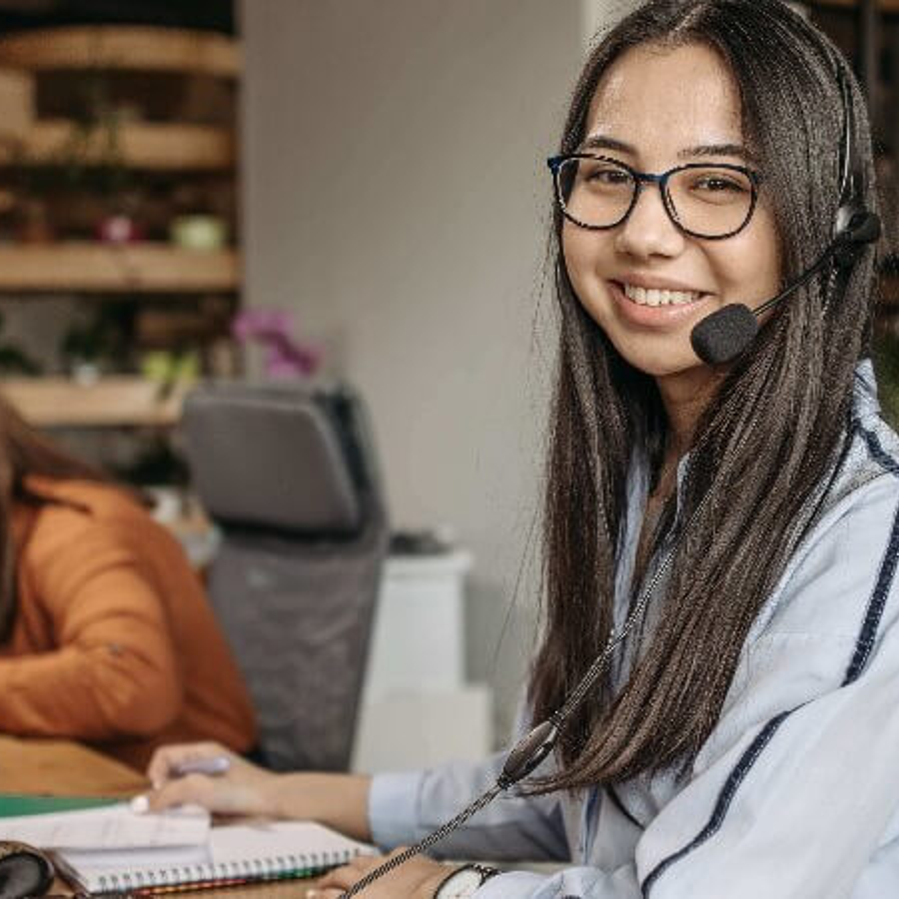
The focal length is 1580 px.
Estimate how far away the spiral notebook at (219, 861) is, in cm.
121.2
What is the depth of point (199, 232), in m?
4.633
